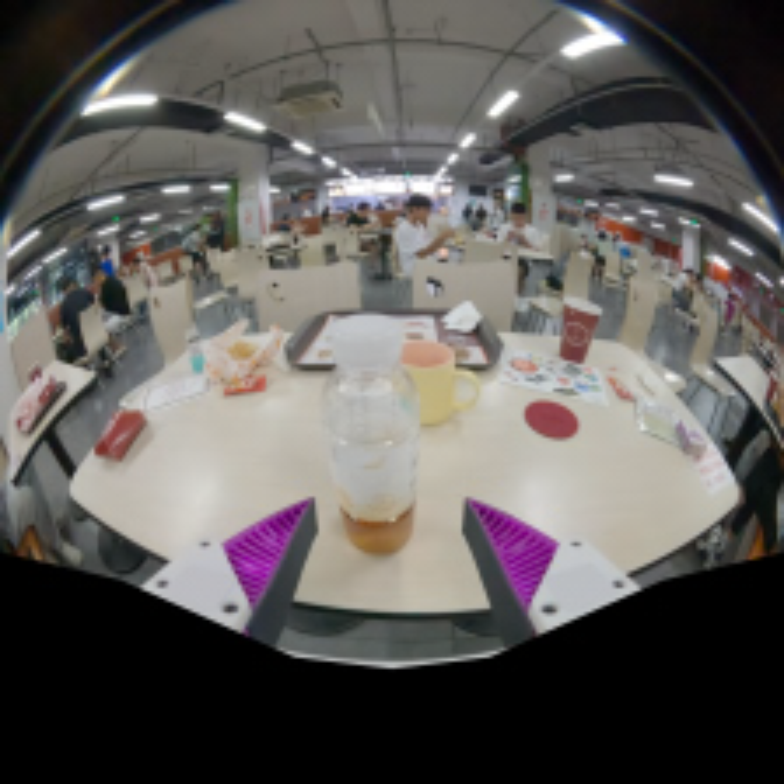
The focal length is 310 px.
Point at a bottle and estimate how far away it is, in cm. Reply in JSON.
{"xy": [372, 404], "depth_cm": 17.4}
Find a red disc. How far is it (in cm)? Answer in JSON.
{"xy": [551, 421], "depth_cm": 40.9}
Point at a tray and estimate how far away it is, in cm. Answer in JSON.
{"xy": [484, 337], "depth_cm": 61.9}
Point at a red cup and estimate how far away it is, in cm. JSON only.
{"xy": [582, 316], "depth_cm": 51.0}
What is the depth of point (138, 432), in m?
0.388
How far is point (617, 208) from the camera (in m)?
4.912
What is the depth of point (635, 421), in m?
0.393
